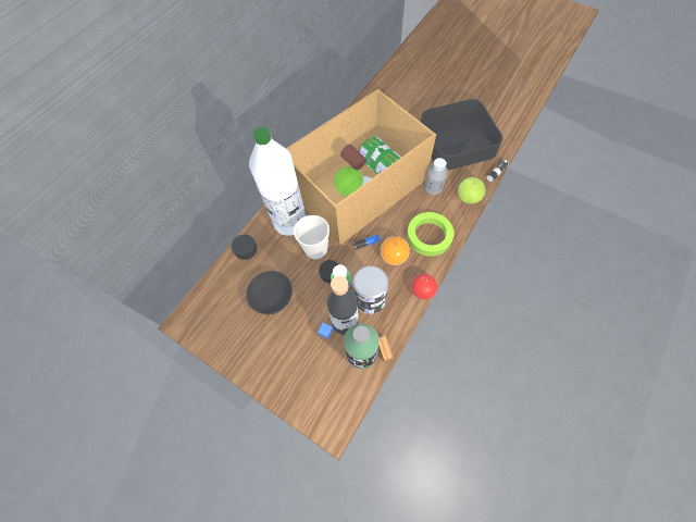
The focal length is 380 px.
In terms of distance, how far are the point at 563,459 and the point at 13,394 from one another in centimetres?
197.4

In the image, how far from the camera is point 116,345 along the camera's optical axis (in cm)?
149.9

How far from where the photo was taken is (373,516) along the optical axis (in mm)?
1227

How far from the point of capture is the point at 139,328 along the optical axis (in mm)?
1525

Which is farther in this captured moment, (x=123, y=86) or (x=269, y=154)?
(x=123, y=86)

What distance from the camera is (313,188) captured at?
0.846 meters

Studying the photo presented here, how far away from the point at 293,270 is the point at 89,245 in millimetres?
482

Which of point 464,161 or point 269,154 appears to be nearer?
point 269,154

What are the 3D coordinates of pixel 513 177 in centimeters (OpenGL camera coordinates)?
(76.3, 38.3, -177.0)

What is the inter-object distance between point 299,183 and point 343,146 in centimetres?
19.3

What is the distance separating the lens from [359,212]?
35.52 inches

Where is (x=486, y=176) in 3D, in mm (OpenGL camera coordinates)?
(369, 224, -1023)

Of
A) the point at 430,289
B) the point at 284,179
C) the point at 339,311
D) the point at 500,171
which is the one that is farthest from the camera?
the point at 500,171

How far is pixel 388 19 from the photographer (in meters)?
1.640

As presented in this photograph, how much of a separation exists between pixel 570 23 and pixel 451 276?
0.962m

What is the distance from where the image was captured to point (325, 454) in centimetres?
130.9

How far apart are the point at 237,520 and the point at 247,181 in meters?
1.113

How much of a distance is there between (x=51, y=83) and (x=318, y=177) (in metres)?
0.580

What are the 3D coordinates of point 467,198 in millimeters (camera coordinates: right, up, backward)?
(298, 156, -962)

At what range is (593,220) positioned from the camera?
1660 millimetres

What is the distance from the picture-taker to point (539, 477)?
125.5 cm

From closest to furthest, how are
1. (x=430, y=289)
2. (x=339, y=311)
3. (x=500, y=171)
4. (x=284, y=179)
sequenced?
(x=339, y=311)
(x=284, y=179)
(x=430, y=289)
(x=500, y=171)

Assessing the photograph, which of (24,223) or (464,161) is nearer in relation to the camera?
(24,223)
